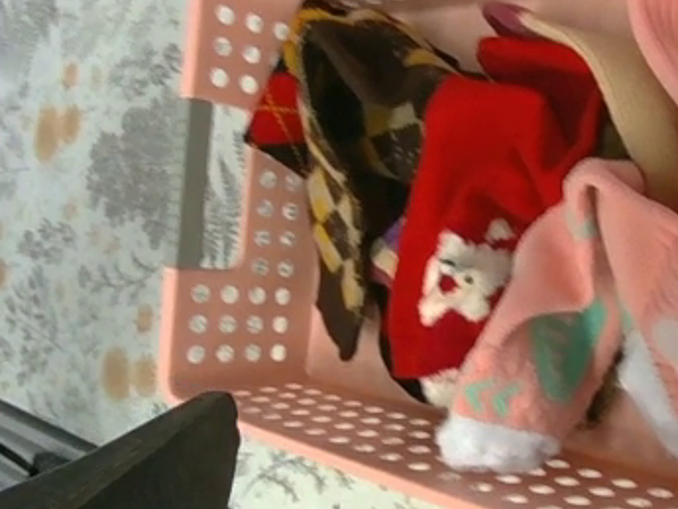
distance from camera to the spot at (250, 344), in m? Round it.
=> 0.44
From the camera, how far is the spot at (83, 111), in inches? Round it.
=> 27
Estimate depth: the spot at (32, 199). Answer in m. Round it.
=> 0.75
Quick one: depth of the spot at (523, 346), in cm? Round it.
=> 27
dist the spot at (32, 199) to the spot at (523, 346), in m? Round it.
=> 0.58
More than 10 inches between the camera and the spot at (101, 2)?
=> yes
